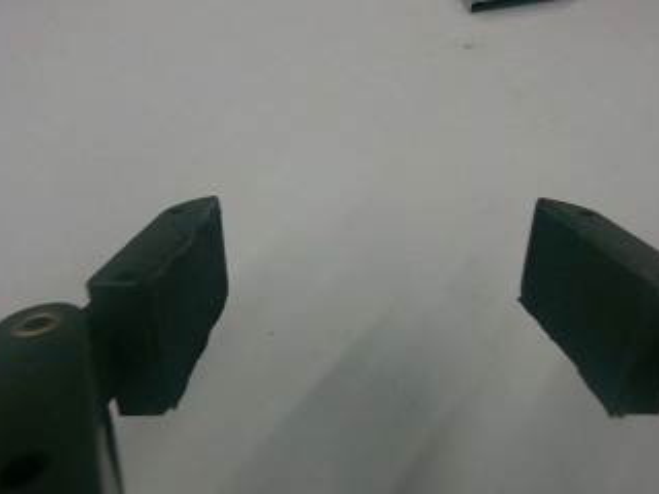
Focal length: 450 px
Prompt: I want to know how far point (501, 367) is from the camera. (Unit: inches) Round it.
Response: 5 inches.

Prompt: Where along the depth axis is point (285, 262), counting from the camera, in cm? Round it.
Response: 16 centimetres.

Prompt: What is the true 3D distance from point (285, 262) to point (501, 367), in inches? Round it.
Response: 3 inches.

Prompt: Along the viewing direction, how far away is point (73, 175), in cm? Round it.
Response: 20 centimetres.

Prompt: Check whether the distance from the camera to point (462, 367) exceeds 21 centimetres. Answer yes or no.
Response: No.

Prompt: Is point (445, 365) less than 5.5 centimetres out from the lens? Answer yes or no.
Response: No.

